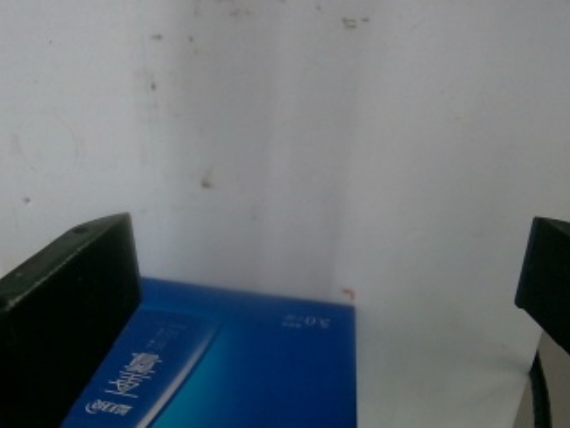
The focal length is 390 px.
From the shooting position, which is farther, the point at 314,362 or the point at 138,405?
the point at 314,362

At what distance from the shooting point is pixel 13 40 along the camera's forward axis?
0.900 feet

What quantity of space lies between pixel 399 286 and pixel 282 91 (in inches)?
6.45

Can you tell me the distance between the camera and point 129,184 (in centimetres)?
29.6

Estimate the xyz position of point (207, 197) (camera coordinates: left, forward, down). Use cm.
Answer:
(5.8, 28.9, -1.3)

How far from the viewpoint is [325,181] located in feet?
0.888

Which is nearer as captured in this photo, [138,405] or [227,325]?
[138,405]

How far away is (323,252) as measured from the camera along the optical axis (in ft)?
0.946

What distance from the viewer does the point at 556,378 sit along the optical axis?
294mm

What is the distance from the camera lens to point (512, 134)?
0.796 ft

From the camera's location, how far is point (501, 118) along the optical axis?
0.241m

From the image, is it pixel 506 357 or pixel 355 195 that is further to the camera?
pixel 506 357

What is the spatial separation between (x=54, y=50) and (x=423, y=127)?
0.852 feet

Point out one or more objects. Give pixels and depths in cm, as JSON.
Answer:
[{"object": "blue box", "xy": [250, 366], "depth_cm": 23.0}]

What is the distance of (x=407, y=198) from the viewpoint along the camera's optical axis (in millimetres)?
266

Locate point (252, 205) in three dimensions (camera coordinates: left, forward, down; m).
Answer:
(0.024, 0.285, -0.006)

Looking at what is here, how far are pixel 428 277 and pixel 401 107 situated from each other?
0.123m

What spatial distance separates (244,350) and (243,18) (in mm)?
210
